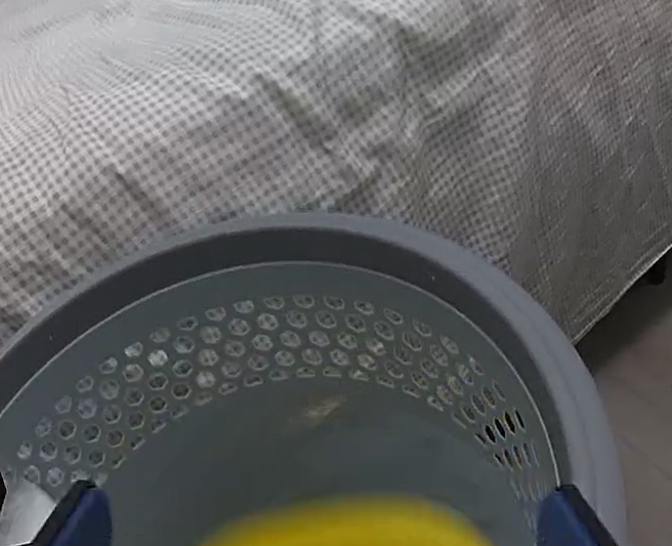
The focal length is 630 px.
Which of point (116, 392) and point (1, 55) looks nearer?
point (116, 392)

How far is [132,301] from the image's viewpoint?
0.894ft

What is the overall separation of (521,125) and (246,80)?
0.636ft

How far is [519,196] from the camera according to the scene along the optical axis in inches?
17.30

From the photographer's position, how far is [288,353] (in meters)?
0.297

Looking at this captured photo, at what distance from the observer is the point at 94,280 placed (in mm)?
265

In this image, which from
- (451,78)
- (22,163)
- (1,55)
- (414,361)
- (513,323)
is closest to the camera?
(513,323)

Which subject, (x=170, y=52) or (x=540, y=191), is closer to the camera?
(x=170, y=52)

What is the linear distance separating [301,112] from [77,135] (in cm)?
12.7

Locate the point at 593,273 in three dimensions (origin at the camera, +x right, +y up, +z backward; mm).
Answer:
(245, 3, -565)

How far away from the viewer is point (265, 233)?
254 millimetres

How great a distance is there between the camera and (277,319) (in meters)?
0.284

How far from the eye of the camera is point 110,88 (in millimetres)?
350

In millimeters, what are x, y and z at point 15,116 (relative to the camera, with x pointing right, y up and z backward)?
(-205, 105, -361)

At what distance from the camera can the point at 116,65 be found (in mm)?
370

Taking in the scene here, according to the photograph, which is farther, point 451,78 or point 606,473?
point 451,78

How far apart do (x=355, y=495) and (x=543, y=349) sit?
193mm

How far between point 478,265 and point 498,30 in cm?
25.5

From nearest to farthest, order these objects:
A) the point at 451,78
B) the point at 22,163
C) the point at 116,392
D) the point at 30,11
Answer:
the point at 116,392, the point at 22,163, the point at 451,78, the point at 30,11

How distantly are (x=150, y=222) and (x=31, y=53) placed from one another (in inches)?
11.59

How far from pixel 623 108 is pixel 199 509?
1.471 feet

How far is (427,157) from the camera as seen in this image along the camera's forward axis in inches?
16.05

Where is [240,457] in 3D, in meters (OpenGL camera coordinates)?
(-0.052, -0.099, -0.328)
